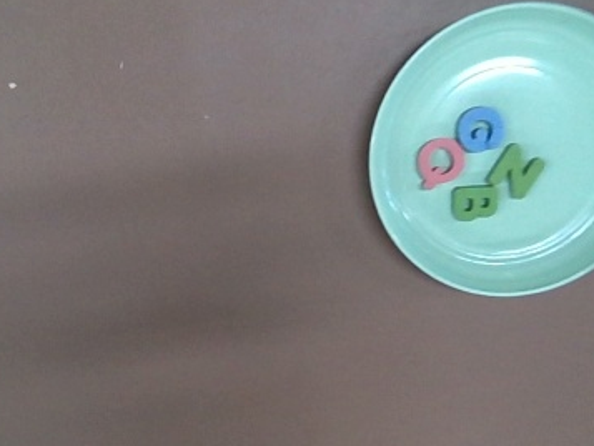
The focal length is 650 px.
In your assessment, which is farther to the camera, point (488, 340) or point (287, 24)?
point (488, 340)

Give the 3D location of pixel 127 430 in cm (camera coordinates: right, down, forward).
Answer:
(-14.3, 17.4, 52.5)

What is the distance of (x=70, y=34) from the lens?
46.1cm

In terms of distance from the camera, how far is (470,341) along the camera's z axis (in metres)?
0.500

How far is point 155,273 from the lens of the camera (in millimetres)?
496

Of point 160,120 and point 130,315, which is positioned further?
point 130,315

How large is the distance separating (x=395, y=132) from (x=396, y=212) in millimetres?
56

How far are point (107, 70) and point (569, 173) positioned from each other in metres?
0.338

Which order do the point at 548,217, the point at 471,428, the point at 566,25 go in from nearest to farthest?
1. the point at 566,25
2. the point at 548,217
3. the point at 471,428

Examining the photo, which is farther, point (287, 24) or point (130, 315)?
point (130, 315)

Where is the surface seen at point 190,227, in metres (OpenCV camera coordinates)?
(-0.081, 0.004, 0.487)

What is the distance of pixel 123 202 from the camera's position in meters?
0.485

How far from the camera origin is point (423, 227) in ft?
1.553

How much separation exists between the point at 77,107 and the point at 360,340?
27.6cm

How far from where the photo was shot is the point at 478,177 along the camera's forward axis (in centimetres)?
47.1

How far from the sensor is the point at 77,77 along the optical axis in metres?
0.467

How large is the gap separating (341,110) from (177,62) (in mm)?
121

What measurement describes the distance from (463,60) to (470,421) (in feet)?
0.916

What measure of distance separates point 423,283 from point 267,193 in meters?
0.137

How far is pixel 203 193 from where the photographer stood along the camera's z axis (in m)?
0.482

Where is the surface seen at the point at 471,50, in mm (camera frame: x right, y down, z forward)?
(118, -116, 452)

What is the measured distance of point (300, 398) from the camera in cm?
51.4

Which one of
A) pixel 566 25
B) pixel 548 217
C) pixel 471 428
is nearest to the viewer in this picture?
pixel 566 25
